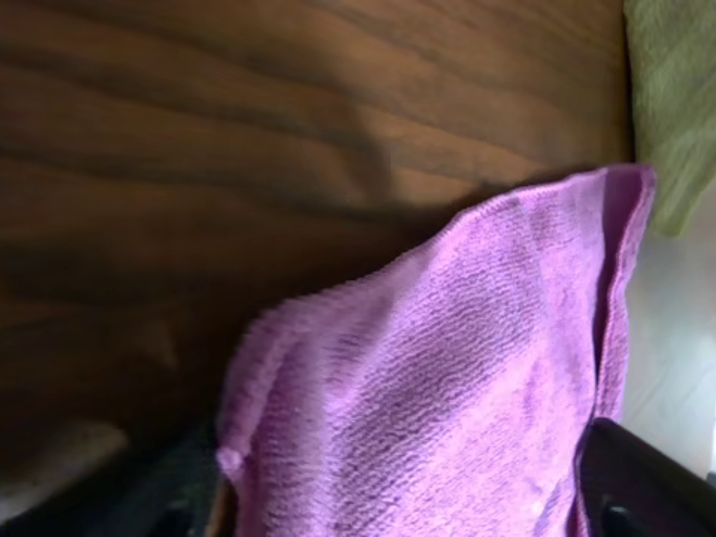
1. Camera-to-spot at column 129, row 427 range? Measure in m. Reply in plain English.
Maybe 0.092 m.
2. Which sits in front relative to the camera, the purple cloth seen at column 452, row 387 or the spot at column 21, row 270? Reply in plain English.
The spot at column 21, row 270 is in front.
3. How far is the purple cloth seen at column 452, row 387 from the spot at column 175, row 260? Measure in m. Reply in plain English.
My estimate is 0.085 m.
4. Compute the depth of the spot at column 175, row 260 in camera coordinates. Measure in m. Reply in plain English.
It's 0.095 m away.
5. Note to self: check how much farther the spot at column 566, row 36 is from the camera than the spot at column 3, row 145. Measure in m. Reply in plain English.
Looks like 0.131 m.
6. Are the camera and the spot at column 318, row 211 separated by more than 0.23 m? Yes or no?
no
